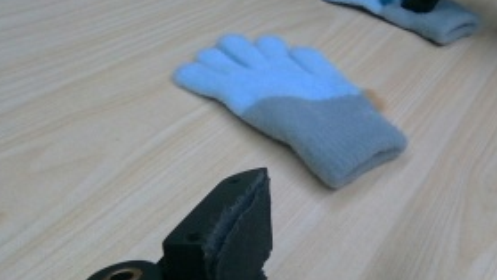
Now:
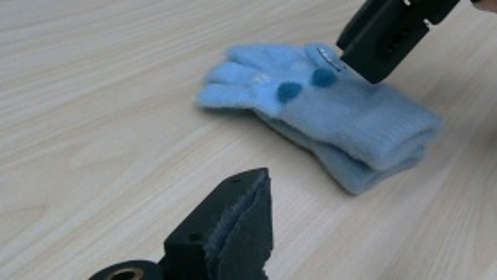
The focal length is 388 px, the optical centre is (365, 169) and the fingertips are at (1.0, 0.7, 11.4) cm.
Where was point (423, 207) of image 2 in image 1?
[405, 201]
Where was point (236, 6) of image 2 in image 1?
out of view
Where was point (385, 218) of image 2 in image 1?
[366, 213]
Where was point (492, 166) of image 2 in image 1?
[478, 155]
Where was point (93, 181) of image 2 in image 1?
[55, 185]
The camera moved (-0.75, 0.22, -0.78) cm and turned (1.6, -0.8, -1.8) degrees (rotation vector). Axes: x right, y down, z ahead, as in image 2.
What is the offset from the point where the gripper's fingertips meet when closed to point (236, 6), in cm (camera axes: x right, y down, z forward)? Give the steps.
Same point in image 1: out of view, so can't triangulate
Depth by eye ≈ 30.4 cm
Right of the camera ≈ -10.2 cm
Down from the camera ≈ -12.9 cm
Offset = (right, down, depth) - fingertips = (-10.2, -12.9, 30.4) - (1.0, 0.7, 11.4) = (-11.2, -13.6, 19.0) cm
Would the fingertips close on that exact spot? no
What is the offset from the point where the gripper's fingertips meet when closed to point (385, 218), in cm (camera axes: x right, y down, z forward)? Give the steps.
Same point in image 1: (366, 213)
Lens distortion: small
Without the rotation = (366, 213) rotated by (-1.6, 0.8, 1.8) degrees = (370, 224)
Shift in x = 370 - 385 = -15 px
Pixels from centre = 370 - 365 = 5 px
Depth = (focal length * move right - pixels from centre * move ahead) / shift = (388 * (-0.75) - 5 * (-0.78)) / (-15) = (-291 - (-3.9)) / (-15) = -287.1 / (-15) = 19.1 cm
Right of the camera = (x - centre x) * depth / focal length = (385 - 365) * 19.1 / 388 = 1.0 cm
Down from the camera = (y - centre y) * depth / focal length = (218 - 169) * 19.1 / 388 = 2.4 cm
Offset = (right, down, depth) - fingertips = (1.0, 2.4, 19.1) - (1.0, 0.7, 11.4) = (0.0, 1.7, 7.7) cm
Would the fingertips close on that exact spot? no
